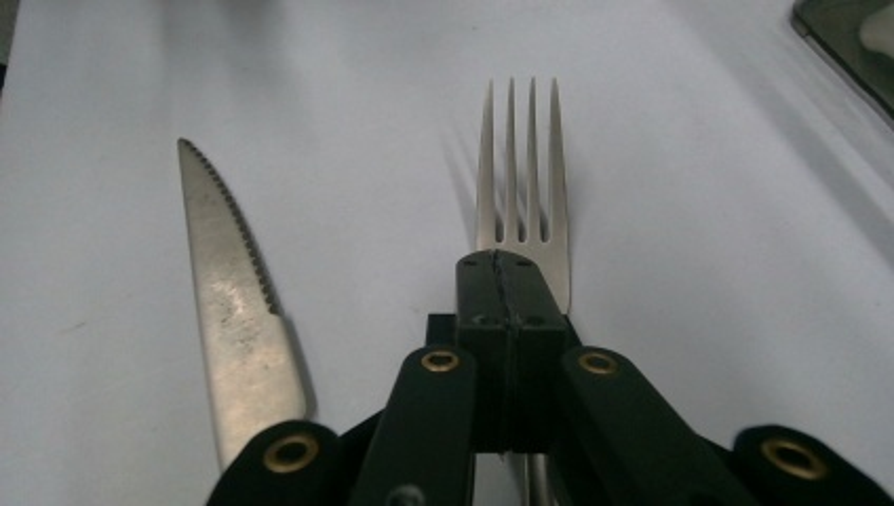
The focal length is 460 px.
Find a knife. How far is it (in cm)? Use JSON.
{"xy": [258, 399], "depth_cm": 10.3}
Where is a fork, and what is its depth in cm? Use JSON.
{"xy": [532, 237], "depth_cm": 10.6}
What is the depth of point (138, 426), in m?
0.10
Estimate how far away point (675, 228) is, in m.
0.12
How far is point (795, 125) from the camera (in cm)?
13.2
